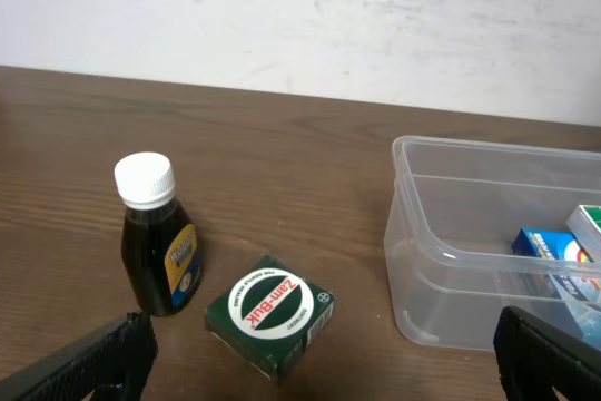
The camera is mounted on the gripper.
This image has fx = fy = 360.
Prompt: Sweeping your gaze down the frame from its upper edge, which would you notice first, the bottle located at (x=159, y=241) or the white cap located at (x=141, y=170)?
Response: The white cap.

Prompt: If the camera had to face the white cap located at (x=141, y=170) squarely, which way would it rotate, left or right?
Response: Left.

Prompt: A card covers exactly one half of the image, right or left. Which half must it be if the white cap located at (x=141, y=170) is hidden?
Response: Left.

